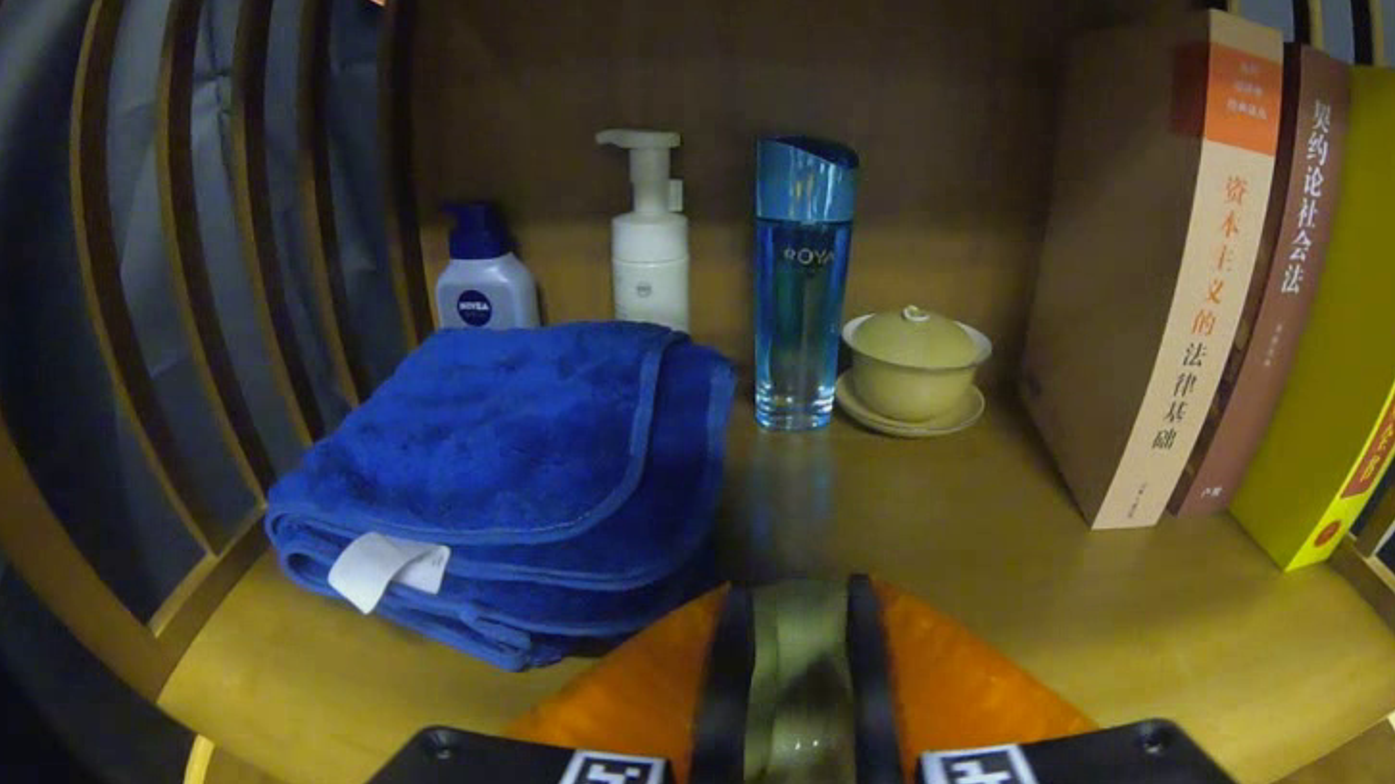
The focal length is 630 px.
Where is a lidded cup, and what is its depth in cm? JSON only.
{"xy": [915, 367], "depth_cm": 32.9}
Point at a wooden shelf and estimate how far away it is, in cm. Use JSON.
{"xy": [1086, 588], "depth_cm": 23.9}
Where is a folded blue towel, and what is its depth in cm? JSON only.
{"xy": [517, 483], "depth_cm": 20.2}
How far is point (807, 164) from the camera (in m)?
0.301
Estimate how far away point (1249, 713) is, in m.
0.151
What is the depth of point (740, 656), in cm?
10.2
